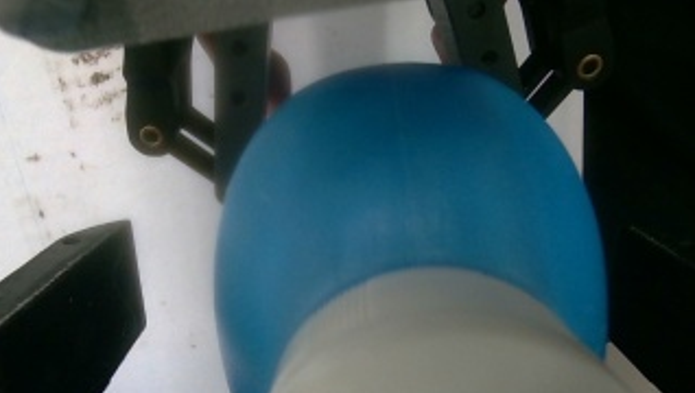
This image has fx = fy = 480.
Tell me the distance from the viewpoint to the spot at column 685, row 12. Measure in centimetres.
30.0 centimetres
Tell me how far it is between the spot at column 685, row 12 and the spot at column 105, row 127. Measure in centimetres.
34.2 centimetres
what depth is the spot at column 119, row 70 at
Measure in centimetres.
24.1 centimetres
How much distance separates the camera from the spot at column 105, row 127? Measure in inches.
9.8 inches
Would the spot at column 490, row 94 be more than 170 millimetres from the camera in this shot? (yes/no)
No
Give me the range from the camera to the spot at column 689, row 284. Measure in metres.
0.092 metres
